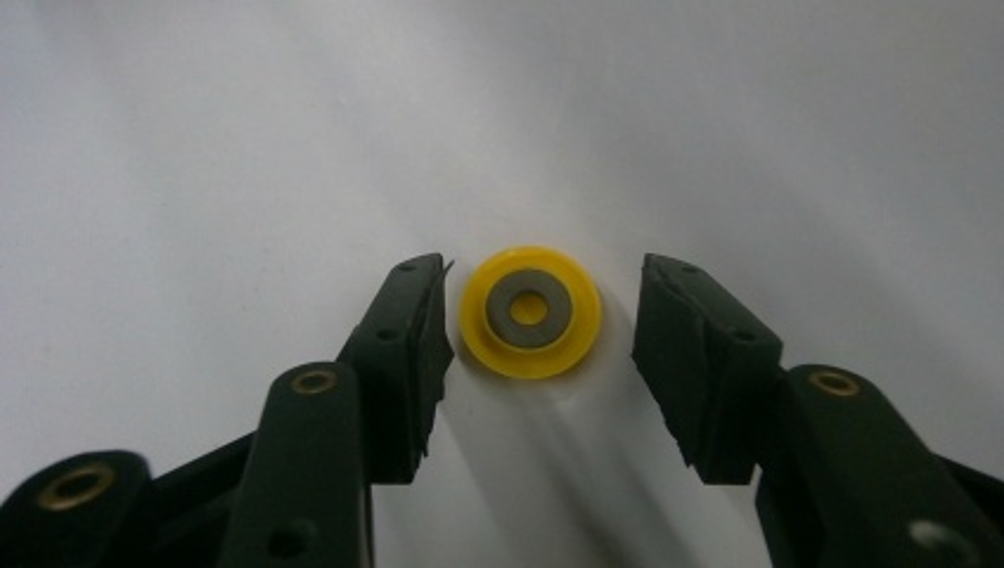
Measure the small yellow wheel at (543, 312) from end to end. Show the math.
Real size ≈ 3.0 cm
Edge pixels: (460, 312), (600, 312)
Size in the image = 600 − 460 = 140 px
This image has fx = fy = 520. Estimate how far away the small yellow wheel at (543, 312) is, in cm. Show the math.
Distance from the camera = focal length × real size ÷ size in the image = 520 × 3.0 ÷ 140 = 11.1 cm
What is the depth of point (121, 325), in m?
0.121
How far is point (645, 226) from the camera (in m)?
0.119
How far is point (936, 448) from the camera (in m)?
0.097
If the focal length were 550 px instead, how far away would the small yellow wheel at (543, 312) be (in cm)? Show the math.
Distance from the camera = focal length × real size ÷ size in the image = 550 × 3.0 ÷ 140 = 11.8 cm
